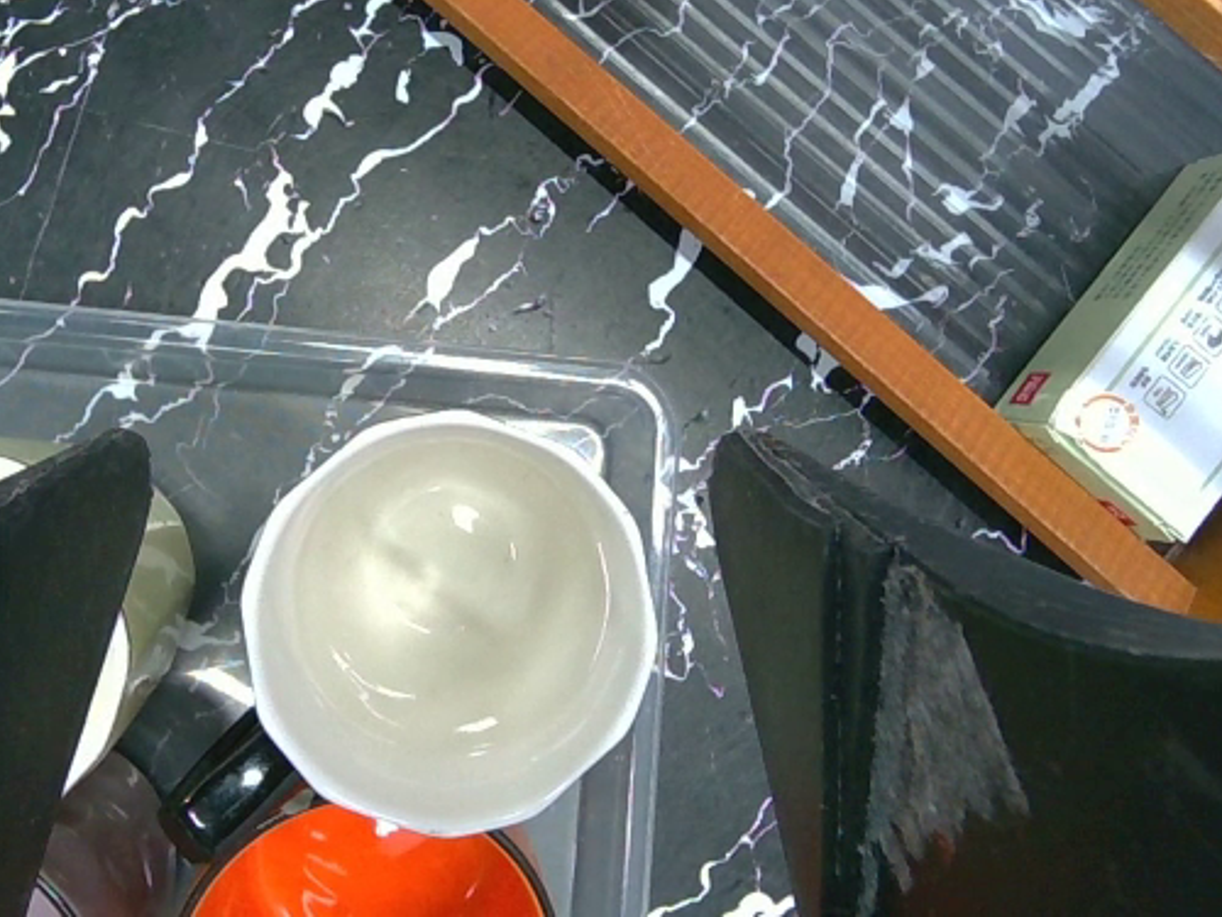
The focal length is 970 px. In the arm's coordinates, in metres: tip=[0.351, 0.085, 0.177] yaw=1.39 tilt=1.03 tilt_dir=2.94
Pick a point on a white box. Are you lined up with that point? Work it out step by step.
White box: at (1140, 392)
Where the gripper would land, going straight down: (424, 456)
Error right in the image ≈ 0.212 m
Error up in the image ≈ 0.020 m
Image right, in the arm's axes = (cos(yaw), sin(yaw)) = (cos(1.39), sin(1.39)) = (0.180, 0.984)
Image up, in the arm's axes = (-sin(yaw), cos(yaw)) = (-0.984, 0.180)
Move = error right · image right + error up · image up = 0.212 · (0.180, 0.984) + 0.020 · (-0.984, 0.180) = (0.018, 0.212) m
New position = tip + move = (0.351, 0.085) + (0.018, 0.212) = (0.369, 0.297) m
Length of the move = √(0.018² + 0.212²) = 0.213 m
Lined up (within 0.02 m)? 0.213 ≥ 0.02, so no
